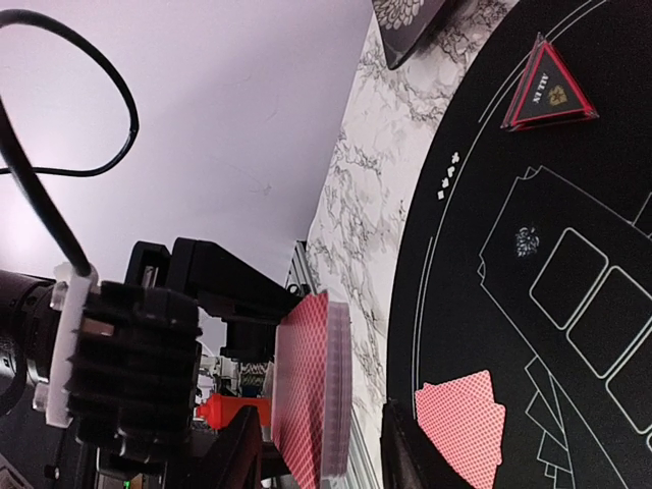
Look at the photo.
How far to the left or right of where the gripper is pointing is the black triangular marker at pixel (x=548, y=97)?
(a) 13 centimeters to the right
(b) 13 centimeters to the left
a
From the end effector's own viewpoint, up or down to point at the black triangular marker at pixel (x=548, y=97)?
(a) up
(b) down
a
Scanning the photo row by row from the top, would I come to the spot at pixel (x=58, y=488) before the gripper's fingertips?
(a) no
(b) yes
a
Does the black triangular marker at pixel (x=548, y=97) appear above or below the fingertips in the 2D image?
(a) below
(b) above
b
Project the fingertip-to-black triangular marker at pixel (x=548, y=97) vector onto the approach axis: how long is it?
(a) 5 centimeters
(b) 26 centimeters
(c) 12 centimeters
c
